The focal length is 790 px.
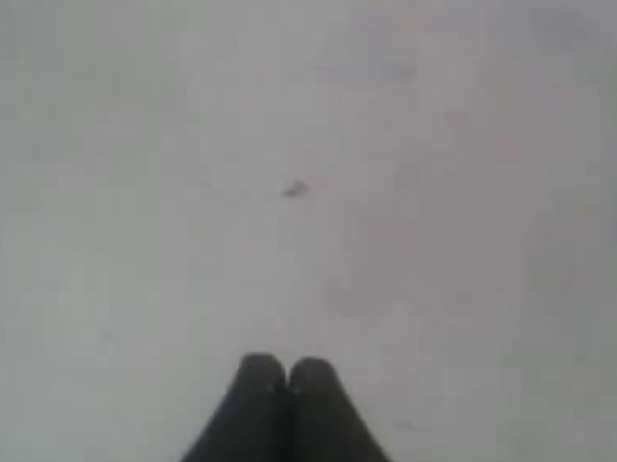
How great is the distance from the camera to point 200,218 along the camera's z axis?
0.255 m

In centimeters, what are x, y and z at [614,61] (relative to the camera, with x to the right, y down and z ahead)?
(10.4, -5.8, 27.3)

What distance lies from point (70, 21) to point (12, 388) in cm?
11.7

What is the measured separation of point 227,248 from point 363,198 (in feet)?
0.156

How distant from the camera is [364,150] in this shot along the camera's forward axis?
0.858ft

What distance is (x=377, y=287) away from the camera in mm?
262

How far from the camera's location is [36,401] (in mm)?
250

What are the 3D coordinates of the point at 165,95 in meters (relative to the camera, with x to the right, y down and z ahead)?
(-0.046, -0.043, 0.253)

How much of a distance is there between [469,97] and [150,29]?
0.107 metres

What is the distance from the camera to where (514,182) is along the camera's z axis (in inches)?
10.57

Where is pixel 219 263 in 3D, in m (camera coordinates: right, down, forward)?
(-0.029, 0.010, 0.256)

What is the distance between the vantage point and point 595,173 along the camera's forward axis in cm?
27.2

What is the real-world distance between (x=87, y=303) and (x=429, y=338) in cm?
11.1

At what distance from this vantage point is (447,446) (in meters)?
0.266

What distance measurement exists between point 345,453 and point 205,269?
0.170 metres

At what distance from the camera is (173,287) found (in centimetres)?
25.4

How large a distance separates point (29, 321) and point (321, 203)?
0.099 meters

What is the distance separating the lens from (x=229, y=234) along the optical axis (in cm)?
25.6
